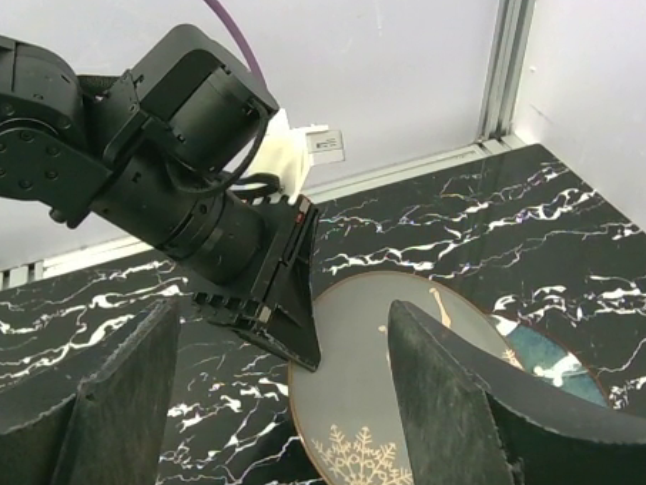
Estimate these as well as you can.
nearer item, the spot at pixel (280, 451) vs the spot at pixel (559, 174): The spot at pixel (280, 451).
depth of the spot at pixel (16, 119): 24.5 cm.
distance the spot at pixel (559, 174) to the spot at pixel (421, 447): 66.1 cm.
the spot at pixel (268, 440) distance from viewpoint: 46.7 cm.
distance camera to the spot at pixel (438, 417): 10.2 cm.
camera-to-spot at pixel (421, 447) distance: 11.5 cm.
